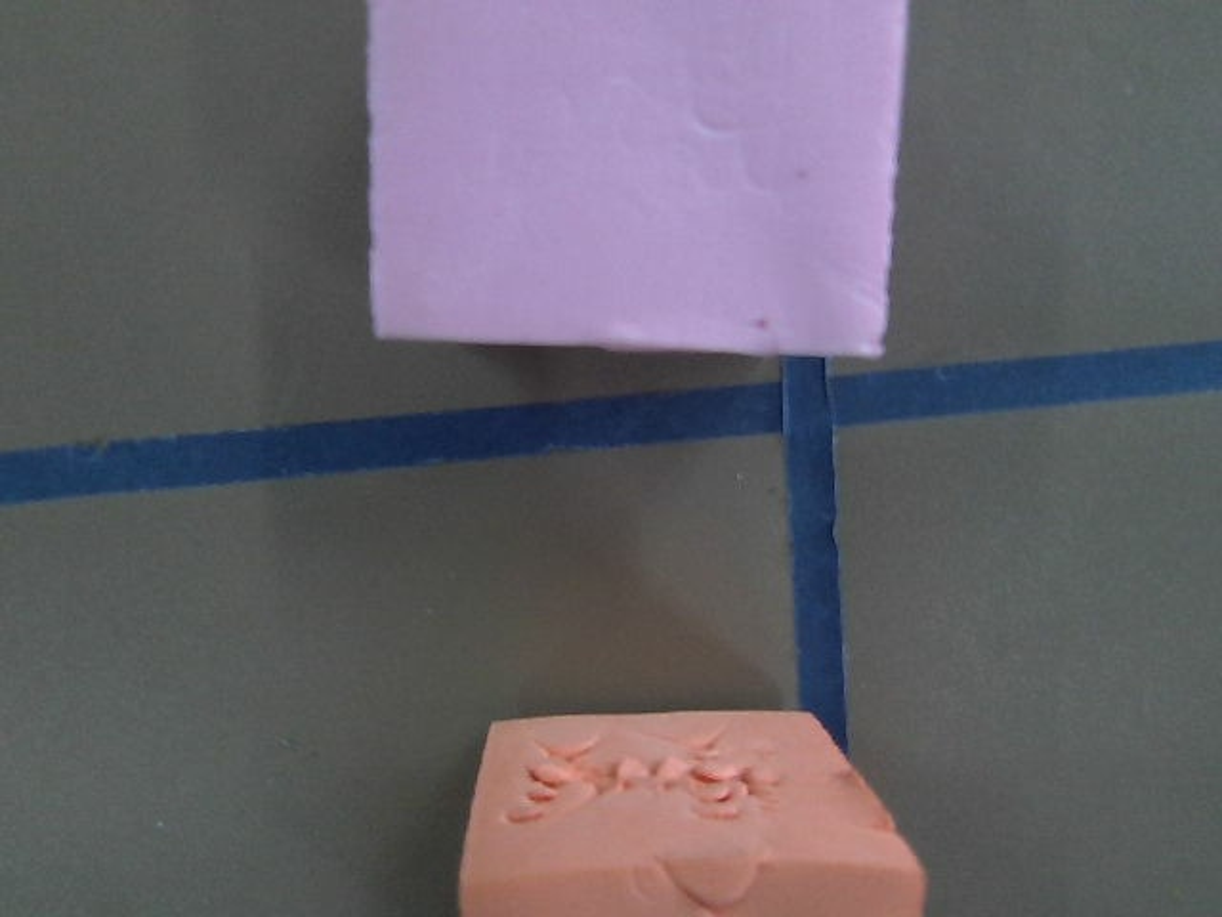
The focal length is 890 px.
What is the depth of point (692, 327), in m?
0.11
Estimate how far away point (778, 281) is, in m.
0.11
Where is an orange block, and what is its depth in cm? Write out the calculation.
Location: (688, 812)
Endpoints: (470, 813), (888, 813)
Span in pixels = 888 - 470 = 418 px
True span ≈ 6.0 cm
Distance = focal length × true span / span in pixels = 890 × 6.0 / 418 = 12.8 cm
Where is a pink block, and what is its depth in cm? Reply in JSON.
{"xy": [634, 172], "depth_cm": 10.3}
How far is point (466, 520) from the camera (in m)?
0.17
